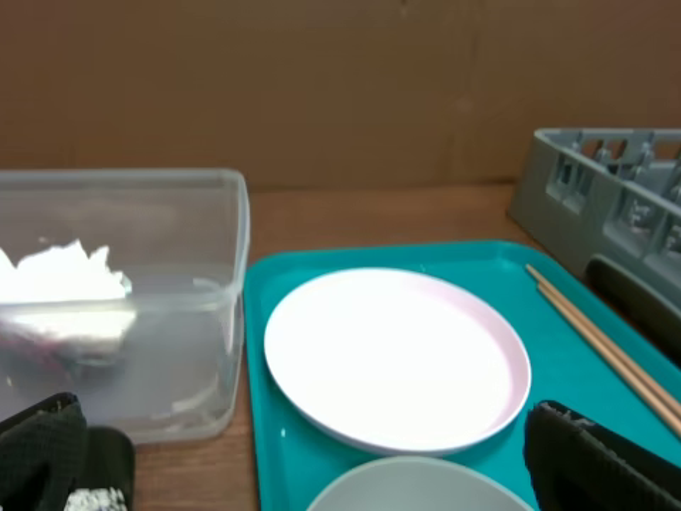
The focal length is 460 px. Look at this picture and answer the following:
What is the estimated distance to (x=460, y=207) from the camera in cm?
59.8

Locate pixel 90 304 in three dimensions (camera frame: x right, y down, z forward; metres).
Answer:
(-0.123, 0.024, 0.217)

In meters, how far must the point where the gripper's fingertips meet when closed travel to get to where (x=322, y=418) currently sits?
0.192

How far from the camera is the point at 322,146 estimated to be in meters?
0.597

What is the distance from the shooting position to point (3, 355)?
22.2 cm

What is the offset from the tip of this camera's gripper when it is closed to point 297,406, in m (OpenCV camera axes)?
(-0.019, 0.058, 0.185)

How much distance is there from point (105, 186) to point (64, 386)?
0.179 m

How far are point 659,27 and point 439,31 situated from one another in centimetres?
29.6

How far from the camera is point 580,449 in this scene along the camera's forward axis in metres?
0.080

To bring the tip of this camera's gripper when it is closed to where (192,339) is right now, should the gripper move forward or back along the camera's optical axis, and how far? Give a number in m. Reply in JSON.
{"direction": "forward", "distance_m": 0.143}

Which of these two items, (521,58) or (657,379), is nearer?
(657,379)

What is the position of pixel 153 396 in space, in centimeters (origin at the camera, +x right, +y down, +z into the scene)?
(-10.7, 8.1, 25.7)

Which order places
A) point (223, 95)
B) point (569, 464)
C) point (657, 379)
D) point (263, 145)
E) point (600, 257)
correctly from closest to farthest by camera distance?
point (569, 464) < point (657, 379) < point (600, 257) < point (223, 95) < point (263, 145)

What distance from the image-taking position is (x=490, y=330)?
36.2 centimetres

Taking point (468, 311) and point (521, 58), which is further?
point (521, 58)

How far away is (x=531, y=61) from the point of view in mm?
599

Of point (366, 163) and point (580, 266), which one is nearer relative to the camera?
point (580, 266)

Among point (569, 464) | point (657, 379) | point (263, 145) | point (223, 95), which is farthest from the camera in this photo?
point (263, 145)

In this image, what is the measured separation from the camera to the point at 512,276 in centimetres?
46.0

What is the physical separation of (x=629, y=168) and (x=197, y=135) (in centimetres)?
53.9

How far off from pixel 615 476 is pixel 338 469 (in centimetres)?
21.9

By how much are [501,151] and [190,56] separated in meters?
0.425

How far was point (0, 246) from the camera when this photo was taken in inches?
14.44

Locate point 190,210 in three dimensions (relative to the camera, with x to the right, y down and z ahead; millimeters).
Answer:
(-126, -38, 381)

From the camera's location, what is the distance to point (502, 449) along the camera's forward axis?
0.947 feet

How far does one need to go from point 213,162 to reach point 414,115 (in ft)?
0.872

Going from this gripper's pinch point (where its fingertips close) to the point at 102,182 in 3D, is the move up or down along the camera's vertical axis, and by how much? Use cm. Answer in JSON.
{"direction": "up", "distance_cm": 9.3}
